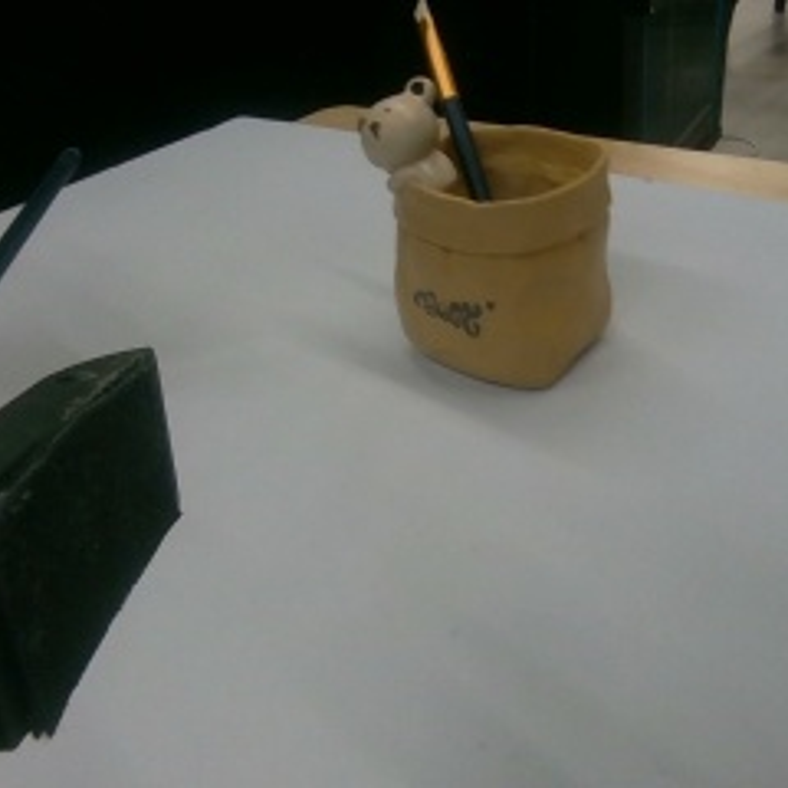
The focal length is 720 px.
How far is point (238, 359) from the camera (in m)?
0.319
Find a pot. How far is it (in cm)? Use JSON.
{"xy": [503, 274], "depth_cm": 24.1}
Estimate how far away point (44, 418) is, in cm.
7.1
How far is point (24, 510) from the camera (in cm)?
6.3
